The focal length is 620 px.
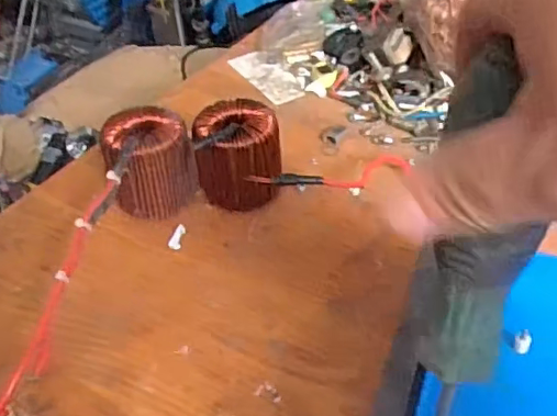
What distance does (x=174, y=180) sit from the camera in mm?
465

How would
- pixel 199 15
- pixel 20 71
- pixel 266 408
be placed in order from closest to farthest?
pixel 266 408
pixel 20 71
pixel 199 15

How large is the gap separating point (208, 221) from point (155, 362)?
0.395 ft

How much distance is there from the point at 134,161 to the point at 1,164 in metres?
0.692

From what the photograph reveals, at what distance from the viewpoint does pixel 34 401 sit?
14.85 inches

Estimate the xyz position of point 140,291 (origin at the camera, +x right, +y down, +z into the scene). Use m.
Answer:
(-0.098, 0.059, 0.444)

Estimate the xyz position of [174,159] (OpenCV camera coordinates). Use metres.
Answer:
(-0.075, -0.035, 0.452)

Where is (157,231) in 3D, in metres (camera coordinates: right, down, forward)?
(-0.093, 0.018, 0.480)

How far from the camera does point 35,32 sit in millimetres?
1499

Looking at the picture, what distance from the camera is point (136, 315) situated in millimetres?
429

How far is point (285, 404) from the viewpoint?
37.2 centimetres

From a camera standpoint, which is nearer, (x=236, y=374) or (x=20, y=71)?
(x=236, y=374)

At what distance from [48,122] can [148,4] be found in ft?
1.644

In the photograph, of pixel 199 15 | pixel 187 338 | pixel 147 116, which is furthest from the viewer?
pixel 199 15

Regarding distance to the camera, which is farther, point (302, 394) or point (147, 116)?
point (147, 116)

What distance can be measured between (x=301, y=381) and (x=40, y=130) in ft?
2.842

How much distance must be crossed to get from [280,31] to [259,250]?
33.2cm

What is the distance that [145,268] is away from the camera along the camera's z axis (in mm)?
457

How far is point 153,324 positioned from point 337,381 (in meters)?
0.130

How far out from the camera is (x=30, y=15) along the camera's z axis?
4.789ft

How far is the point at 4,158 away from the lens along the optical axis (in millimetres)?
1038

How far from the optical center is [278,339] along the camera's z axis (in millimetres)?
409
